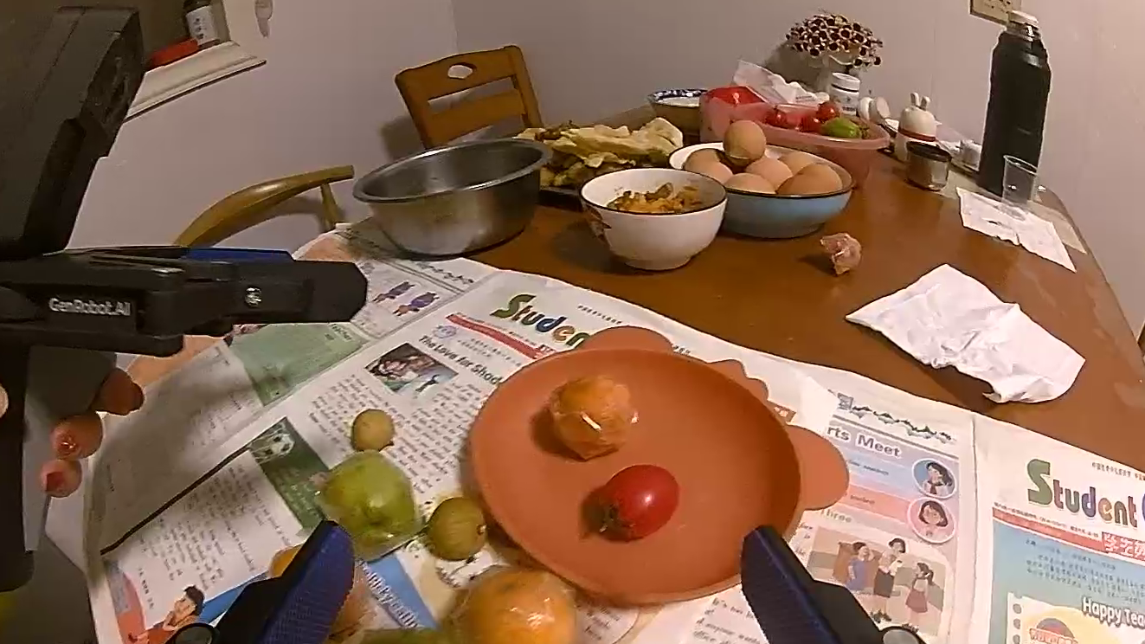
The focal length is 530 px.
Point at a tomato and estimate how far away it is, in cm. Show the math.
Pixel: (636, 504)
Edge pixels: (599, 532), (671, 474)
Apparent size = sqrt((671 - 599)^2 + (532 - 474)^2) = 92 px
Real size ≈ 3.8 cm
Depth = focal length * real size / apparent size = 530 * 3.8 / 92 = 21.9 cm
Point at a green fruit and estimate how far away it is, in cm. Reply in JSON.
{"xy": [458, 523], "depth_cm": 20.8}
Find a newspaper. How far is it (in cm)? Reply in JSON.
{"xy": [184, 523], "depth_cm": 24.7}
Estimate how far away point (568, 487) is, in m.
0.245
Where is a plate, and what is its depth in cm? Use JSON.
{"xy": [747, 468], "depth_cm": 23.1}
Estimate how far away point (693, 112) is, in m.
0.684
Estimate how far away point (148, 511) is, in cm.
25.5
